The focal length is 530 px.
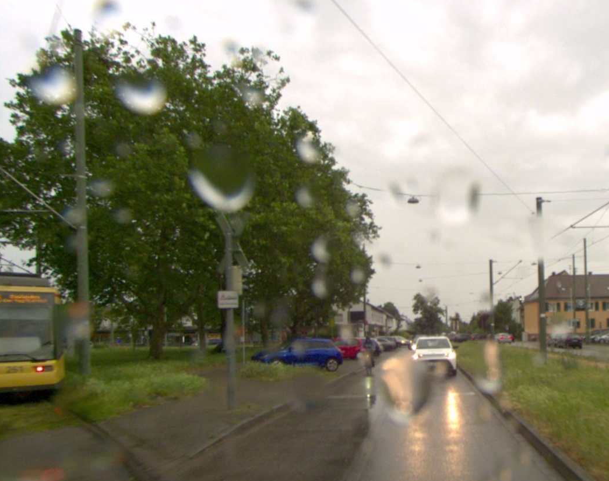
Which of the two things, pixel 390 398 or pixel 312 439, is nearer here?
pixel 312 439

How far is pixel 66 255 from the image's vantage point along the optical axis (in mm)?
28515

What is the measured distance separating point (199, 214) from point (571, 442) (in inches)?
737

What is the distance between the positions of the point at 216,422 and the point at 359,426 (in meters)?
2.66

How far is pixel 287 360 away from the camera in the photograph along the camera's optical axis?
2243 cm

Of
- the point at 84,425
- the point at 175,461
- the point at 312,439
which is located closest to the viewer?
the point at 175,461

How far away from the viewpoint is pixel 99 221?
70.6 ft

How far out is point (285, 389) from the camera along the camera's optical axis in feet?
52.1

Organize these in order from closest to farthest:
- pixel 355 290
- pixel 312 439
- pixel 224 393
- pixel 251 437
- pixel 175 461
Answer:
pixel 175 461, pixel 312 439, pixel 251 437, pixel 224 393, pixel 355 290

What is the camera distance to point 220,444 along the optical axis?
8.21 meters

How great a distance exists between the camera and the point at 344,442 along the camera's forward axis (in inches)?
315

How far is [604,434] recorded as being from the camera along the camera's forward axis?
17.4 feet

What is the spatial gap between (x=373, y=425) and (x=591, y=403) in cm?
388

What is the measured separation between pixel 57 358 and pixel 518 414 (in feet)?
38.4

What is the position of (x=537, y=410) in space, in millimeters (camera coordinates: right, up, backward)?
(3949, -2844, -8103)

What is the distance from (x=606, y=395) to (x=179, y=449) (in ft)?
25.7

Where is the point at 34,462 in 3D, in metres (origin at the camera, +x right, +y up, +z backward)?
(-3.67, -3.15, -7.99)

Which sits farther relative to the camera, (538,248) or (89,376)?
(538,248)

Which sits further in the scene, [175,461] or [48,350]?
[48,350]

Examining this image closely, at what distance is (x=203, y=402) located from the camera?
43.0 ft

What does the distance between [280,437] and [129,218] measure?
58.2 ft

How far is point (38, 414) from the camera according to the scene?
12.6 meters

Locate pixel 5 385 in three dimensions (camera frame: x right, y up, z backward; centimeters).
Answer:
(-677, -353, -1387)
